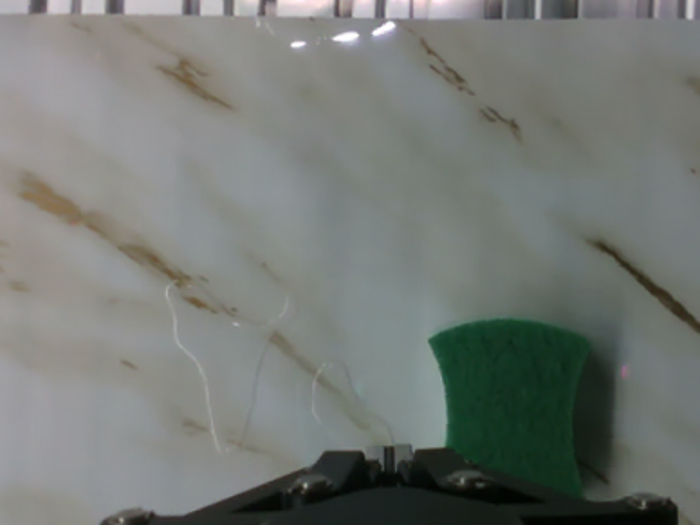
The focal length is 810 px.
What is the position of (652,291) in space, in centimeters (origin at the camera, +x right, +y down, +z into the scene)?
(15.8, 1.5, 41.9)

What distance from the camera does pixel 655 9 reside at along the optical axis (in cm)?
41.9

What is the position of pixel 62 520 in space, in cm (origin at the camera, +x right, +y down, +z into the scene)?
(-14.8, 13.3, 43.9)

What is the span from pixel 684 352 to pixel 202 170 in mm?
270

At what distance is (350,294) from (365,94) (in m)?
0.106

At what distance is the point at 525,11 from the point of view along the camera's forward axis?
1.388ft

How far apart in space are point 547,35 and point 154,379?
27.4 centimetres

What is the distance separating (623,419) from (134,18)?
33.1 cm

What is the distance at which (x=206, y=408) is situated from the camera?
43.4 centimetres

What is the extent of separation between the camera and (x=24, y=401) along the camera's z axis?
440mm

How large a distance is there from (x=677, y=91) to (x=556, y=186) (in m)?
0.081

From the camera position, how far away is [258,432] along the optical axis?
43.2cm

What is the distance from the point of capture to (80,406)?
1.438 ft

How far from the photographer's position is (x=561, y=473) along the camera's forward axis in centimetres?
39.0

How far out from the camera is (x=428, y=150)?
16.73 inches

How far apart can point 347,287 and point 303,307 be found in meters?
0.025

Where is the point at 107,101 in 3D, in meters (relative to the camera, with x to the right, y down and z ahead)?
(-0.127, -0.084, 0.435)

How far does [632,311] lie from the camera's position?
0.419m
